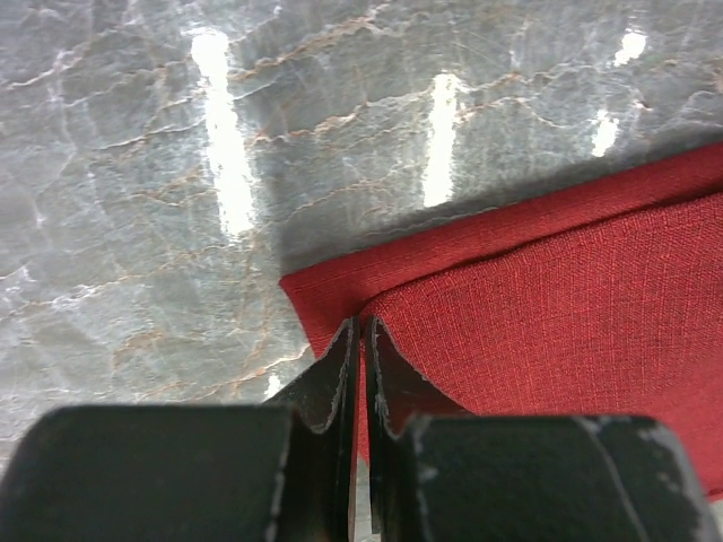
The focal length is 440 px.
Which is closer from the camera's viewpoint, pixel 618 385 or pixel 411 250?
pixel 411 250

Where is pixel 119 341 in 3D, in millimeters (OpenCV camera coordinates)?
(-92, 25, 163)

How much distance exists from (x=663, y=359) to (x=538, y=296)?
8.3 centimetres

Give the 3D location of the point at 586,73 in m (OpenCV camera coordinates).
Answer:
(0.065, -0.059, 0.130)

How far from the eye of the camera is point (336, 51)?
0.119 meters

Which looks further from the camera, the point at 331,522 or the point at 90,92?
the point at 90,92

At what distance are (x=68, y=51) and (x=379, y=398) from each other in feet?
0.377

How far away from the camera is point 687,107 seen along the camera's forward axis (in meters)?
0.140

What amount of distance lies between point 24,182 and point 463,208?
13.4 cm

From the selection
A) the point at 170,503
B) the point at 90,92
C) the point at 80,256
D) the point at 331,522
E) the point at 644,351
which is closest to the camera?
the point at 170,503

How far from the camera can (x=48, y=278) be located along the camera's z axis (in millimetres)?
145

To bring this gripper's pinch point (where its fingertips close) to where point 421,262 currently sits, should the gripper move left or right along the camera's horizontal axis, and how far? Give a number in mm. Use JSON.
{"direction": "right", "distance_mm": 20}

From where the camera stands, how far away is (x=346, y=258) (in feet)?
0.496

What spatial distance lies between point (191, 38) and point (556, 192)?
0.120 m

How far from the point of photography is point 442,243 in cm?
14.7

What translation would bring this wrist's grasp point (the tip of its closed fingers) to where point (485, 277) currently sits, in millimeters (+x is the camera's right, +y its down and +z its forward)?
(43, -17, 6)

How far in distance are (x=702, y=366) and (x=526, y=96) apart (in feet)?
0.531

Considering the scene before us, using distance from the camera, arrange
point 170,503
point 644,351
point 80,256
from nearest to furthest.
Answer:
point 170,503 → point 80,256 → point 644,351

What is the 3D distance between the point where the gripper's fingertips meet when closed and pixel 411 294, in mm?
21

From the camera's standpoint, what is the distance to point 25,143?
4.78 inches

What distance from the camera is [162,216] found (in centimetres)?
13.8

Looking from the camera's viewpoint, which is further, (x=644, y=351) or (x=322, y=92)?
(x=644, y=351)

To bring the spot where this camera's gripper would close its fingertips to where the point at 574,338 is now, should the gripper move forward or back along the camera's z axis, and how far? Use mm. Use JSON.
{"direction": "forward", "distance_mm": 31}

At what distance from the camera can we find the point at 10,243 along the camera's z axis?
0.448ft

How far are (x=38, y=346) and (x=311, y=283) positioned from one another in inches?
4.08

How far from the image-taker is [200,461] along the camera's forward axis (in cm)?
3.2

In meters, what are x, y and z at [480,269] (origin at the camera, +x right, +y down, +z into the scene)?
(0.039, -0.001, 0.153)
